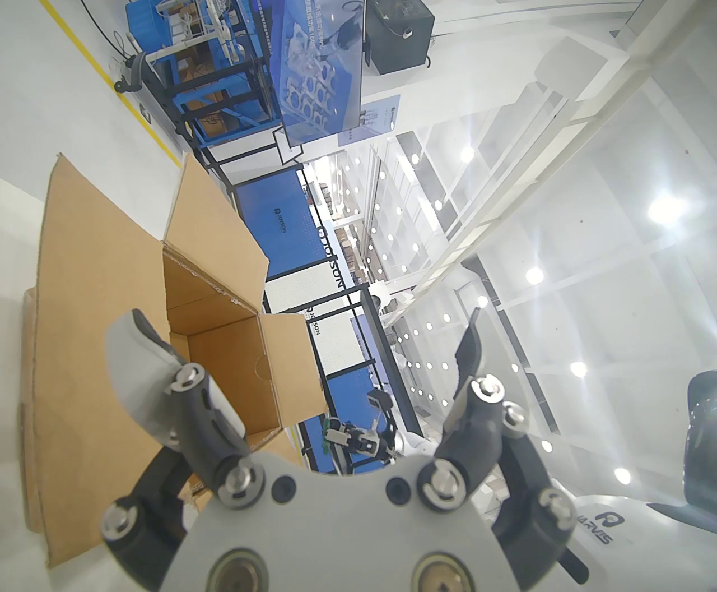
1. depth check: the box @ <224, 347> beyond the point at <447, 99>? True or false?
False.
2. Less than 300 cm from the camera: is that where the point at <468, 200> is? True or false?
False.
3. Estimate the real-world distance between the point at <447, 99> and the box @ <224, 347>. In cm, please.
~417.0 cm.
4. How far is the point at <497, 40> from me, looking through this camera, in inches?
~119.5 in.
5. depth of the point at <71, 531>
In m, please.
~0.100 m.
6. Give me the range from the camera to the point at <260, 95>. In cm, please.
~228.2 cm.
